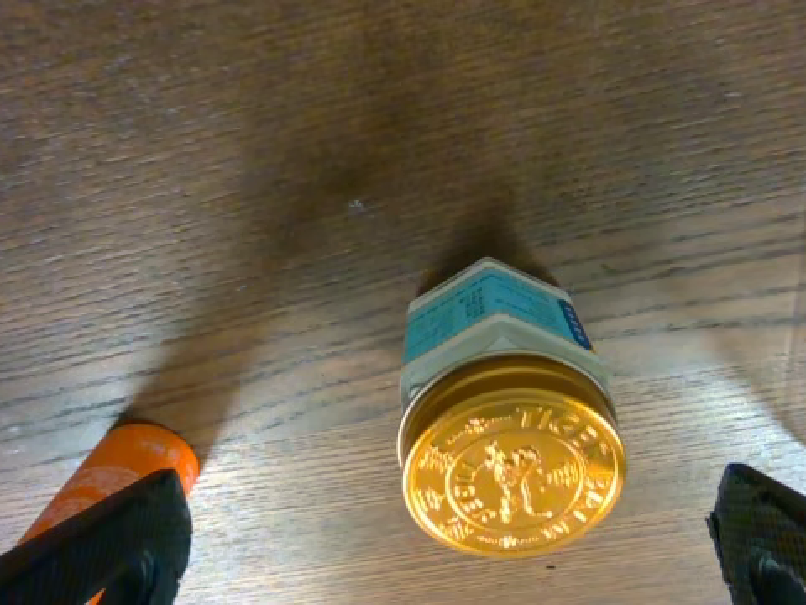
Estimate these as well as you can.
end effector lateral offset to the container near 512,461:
Right: 1.0 centimetres.
